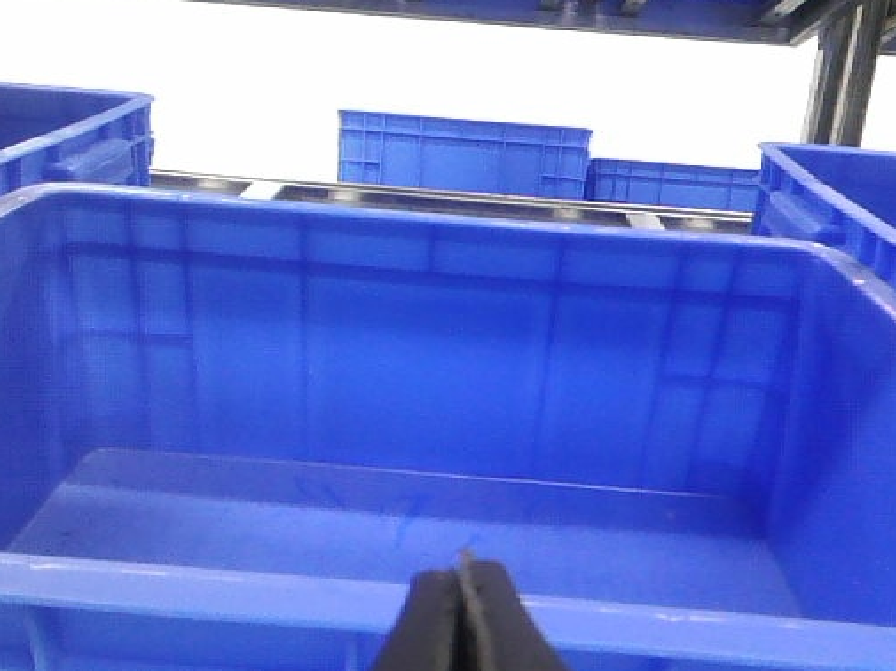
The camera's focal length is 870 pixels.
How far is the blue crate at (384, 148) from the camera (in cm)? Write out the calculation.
Actual span ≈ 39.6 cm
Opposite edges: (339, 145), (586, 164)
Span in pixels = √((586 − 339)² + (164 − 145)²) = 248 px
Depth = focal length × actual span / span in pixels = 870 × 39.6 / 248 = 138.9 cm
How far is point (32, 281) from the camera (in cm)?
44.3
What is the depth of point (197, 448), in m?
0.518
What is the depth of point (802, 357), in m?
0.451
